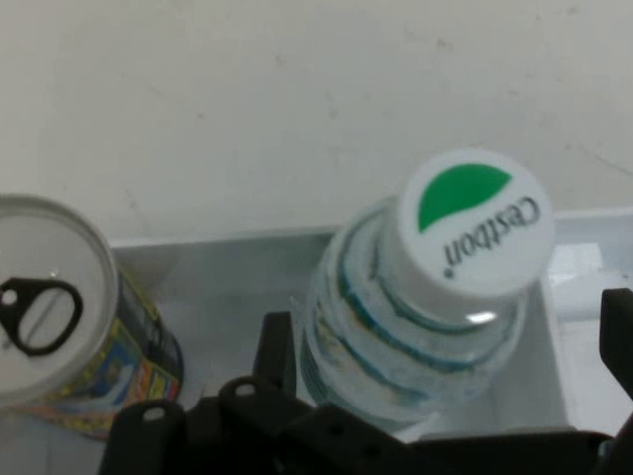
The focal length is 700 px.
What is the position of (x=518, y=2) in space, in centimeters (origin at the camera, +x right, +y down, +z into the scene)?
(10.2, -11.9, 35.4)

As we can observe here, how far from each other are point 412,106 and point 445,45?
0.128 feet

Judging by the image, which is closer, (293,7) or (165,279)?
(165,279)

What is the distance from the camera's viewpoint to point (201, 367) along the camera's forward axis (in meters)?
0.28

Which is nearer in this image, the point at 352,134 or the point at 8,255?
the point at 8,255

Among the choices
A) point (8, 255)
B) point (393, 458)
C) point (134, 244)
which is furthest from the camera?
point (134, 244)

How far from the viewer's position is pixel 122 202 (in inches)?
12.23

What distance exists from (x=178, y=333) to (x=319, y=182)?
92mm

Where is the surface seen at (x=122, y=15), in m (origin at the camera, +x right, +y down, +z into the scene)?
(-0.094, -0.108, 0.343)

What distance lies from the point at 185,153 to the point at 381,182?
9.0 cm

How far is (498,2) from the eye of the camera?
0.35 meters

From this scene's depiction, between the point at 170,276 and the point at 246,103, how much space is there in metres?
0.11

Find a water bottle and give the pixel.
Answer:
(472, 235)

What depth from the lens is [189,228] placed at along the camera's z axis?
307 millimetres

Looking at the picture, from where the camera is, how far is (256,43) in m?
0.34

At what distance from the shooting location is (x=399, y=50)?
34.2cm

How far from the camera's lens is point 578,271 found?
28.0 cm

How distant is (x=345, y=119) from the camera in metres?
0.33
